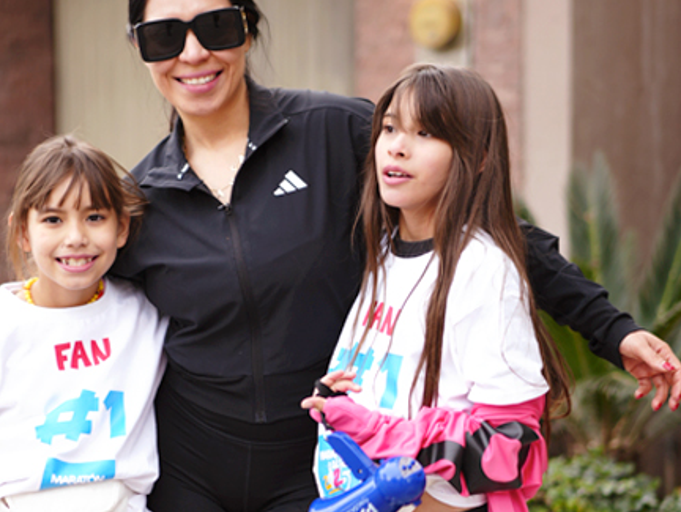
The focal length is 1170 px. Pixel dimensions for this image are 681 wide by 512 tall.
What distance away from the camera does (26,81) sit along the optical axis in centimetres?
714

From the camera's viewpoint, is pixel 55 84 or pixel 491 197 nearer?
pixel 491 197

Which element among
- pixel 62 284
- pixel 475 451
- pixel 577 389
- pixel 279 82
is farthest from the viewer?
pixel 279 82

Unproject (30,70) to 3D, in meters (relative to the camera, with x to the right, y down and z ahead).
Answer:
(-1.91, -1.15, 7.16)

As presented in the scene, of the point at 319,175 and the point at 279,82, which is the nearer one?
the point at 319,175

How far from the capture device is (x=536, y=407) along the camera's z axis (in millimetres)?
2148

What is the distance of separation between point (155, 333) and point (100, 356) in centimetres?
14

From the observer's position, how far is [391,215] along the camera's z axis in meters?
2.38

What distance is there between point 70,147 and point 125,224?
204 millimetres

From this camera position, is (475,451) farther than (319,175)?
No

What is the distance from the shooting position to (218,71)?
2.50 m

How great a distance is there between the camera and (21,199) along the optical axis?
249 cm

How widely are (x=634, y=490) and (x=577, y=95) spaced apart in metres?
1.95

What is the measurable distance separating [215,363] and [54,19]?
5.37 meters

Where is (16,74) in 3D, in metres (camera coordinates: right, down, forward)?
(-1.98, -1.11, 7.09)

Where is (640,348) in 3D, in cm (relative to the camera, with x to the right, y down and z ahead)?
(60, 19, 234)

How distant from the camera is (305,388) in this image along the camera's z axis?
2.42 metres

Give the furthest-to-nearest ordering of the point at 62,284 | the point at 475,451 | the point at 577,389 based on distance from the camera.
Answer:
the point at 577,389, the point at 62,284, the point at 475,451

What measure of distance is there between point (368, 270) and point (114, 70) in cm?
506

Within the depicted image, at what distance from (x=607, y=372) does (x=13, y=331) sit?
2.85 metres

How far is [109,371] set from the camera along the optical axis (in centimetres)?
246

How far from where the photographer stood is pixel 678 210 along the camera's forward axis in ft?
17.1

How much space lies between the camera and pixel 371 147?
8.00ft
